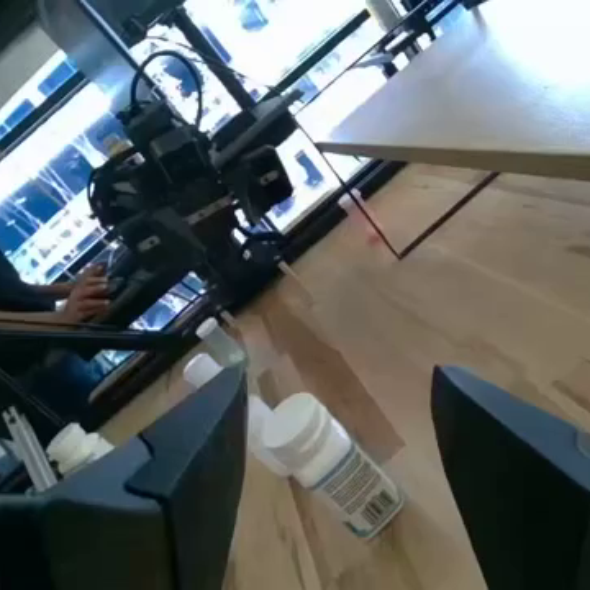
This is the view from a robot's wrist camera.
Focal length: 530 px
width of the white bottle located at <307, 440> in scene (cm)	3.5
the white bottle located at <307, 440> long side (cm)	9.3
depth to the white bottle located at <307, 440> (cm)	28.2
